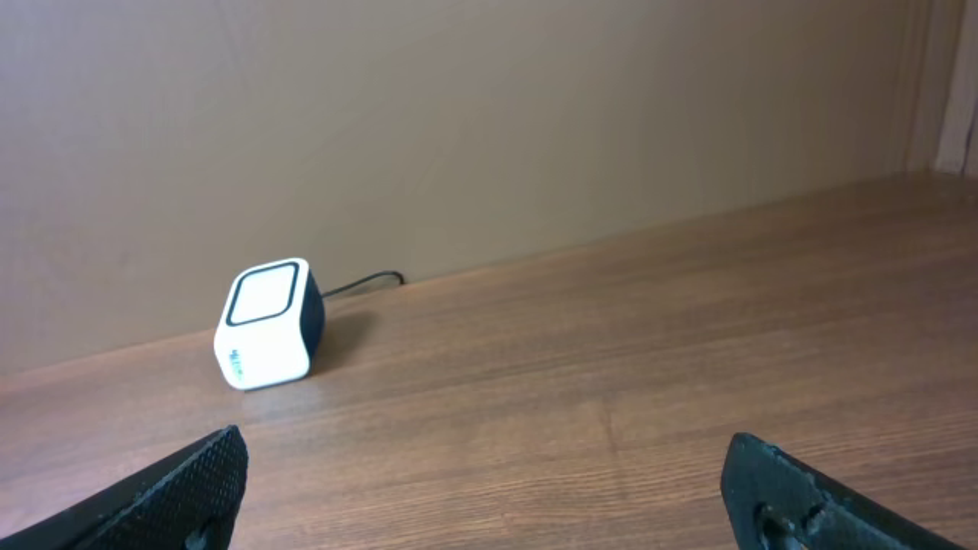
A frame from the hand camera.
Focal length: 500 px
the white barcode scanner width across: 11.0 centimeters
